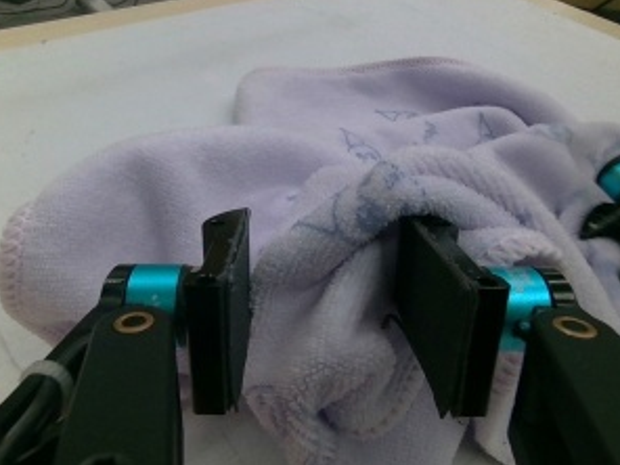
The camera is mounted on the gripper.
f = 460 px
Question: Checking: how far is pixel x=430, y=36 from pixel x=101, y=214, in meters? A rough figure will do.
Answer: 0.31 m.

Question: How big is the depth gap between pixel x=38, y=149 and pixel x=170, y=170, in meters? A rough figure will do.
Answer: 0.08 m.

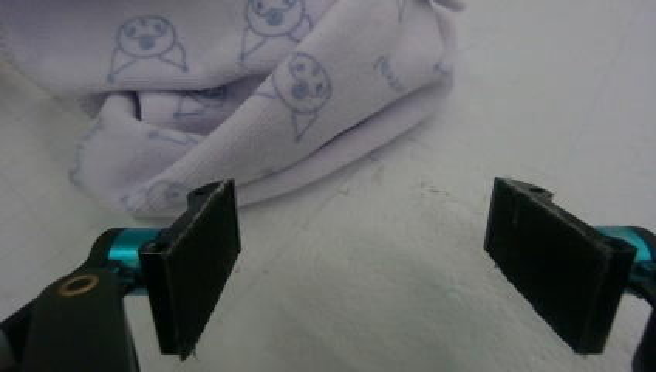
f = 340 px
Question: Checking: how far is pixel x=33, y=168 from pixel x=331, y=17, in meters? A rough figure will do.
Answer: 0.17 m.

